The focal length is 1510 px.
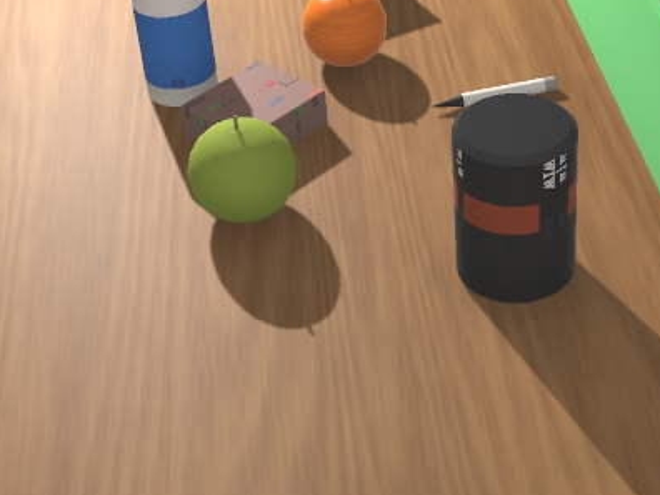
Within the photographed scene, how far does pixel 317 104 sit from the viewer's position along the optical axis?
3.516ft

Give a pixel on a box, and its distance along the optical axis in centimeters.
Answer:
[259,100], 106.7 centimeters

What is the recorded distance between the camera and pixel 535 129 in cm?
86.9

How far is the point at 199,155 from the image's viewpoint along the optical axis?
3.193 ft

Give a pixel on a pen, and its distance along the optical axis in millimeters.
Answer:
(515, 87), 1090 millimeters

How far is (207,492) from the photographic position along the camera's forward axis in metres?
0.82

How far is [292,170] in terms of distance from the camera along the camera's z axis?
3.223 ft

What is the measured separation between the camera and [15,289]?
3.177 ft

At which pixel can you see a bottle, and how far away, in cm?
(172, 20), 107.8 cm
